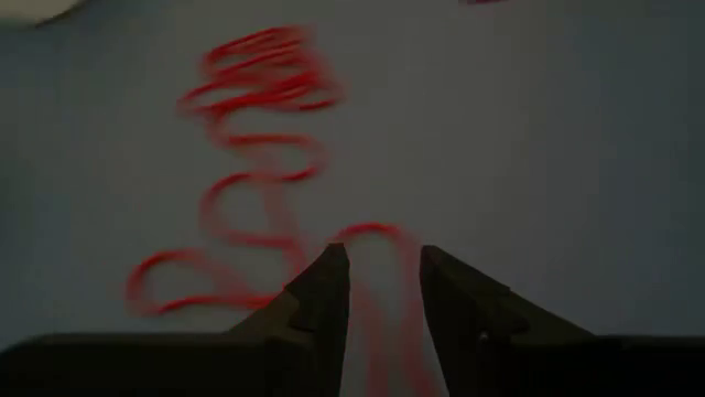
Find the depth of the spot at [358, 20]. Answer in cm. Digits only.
26.9
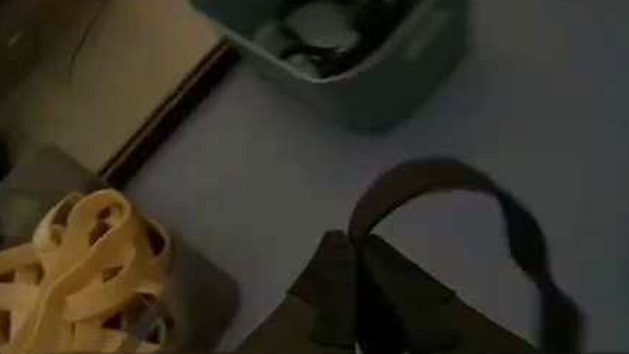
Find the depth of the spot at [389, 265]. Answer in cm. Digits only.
8.6
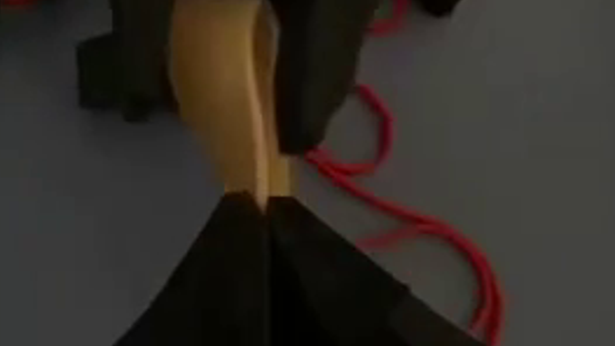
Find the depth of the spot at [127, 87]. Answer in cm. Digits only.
10.3
